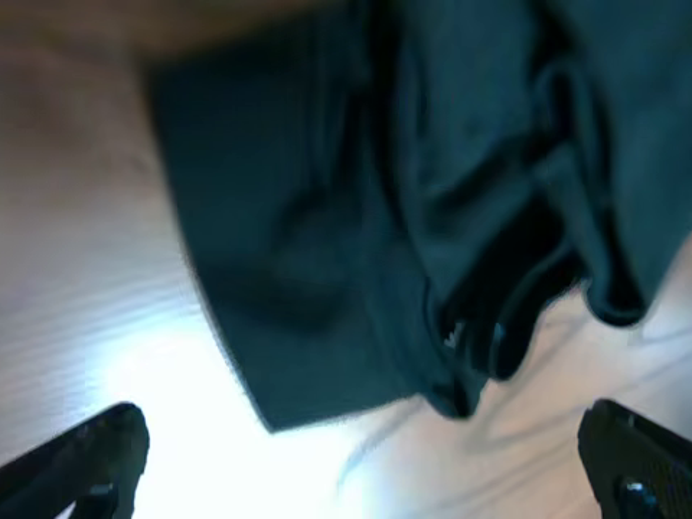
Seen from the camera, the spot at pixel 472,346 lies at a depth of 8.7 inches.
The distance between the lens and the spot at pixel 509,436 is 11.1 inches.
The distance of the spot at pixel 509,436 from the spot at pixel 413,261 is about 5.7 inches.
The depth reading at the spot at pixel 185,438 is 8.0 inches.
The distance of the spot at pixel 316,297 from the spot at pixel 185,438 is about 3.3 inches.
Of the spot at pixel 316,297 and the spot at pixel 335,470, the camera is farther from the spot at pixel 335,470.
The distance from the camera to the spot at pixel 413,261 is 8.4 inches.
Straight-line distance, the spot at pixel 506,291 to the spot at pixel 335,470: 4.9 inches.
